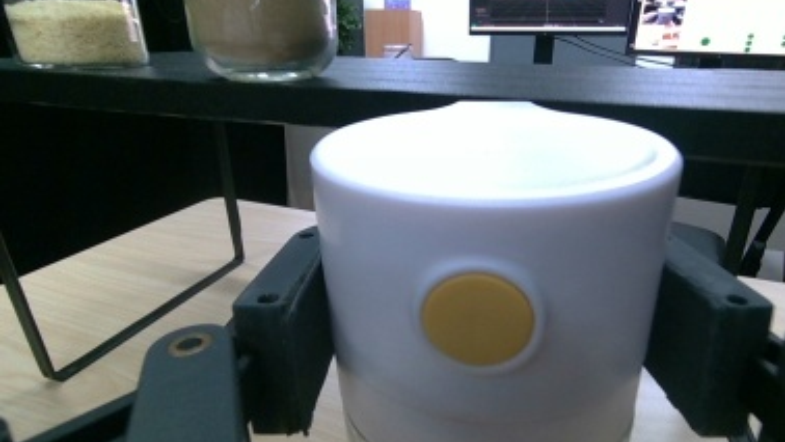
From this photo, how wide is the round yellow button at column 478, row 314?
A: 0.026 metres B: 0.015 metres

B

Let me check the distance from the tall jar at column 260, row 19 to the white-lidded canister at column 493, row 202.
A: 0.157 metres B: 0.319 metres

A

